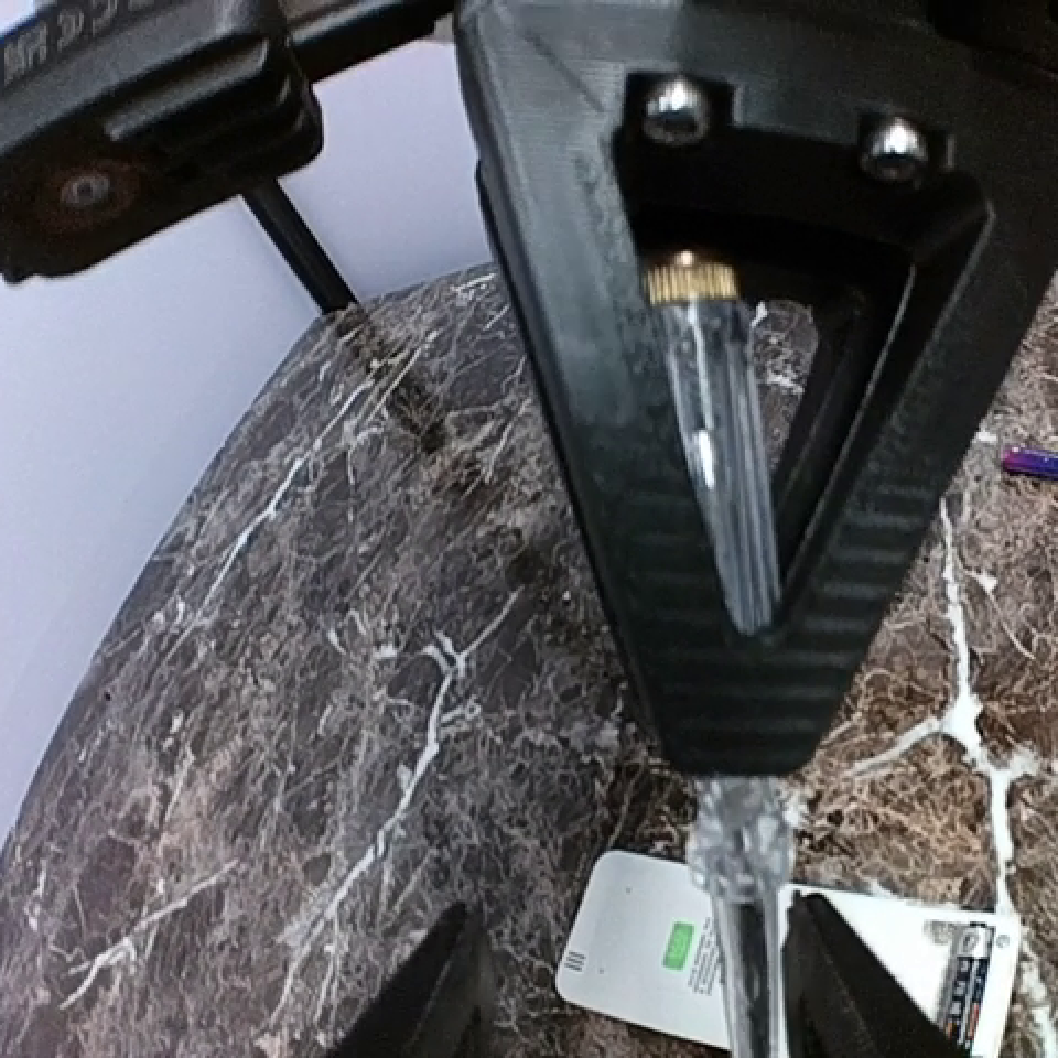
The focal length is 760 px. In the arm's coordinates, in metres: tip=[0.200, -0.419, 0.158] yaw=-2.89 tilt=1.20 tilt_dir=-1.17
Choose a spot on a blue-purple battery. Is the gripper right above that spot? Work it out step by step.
Blue-purple battery: pixel (1019, 461)
Where the gripper would land: (807, 1020)
Offset right in the image: about 0.122 m
Offset up in the image: about 0.194 m
Image right, in the arm's axes = (cos(yaw), sin(yaw)) = (cos(-2.89), sin(-2.89)) = (-0.969, -0.249)
Image up, in the arm's axes = (-sin(yaw), cos(yaw)) = (0.249, -0.969)
Move = offset right * image right + offset up * image up = 0.122 * (-0.969, -0.249) + 0.194 * (0.249, -0.969) = (-0.070, -0.218) m
Target = tip + move = (0.200, -0.419) + (-0.070, -0.218) = (0.130, -0.637) m
Distance to move = sqrt((-0.070)^2 + (-0.218)^2) = 0.229 m
Lined up (within 0.02 m)? 0.229 >= 0.02, so no
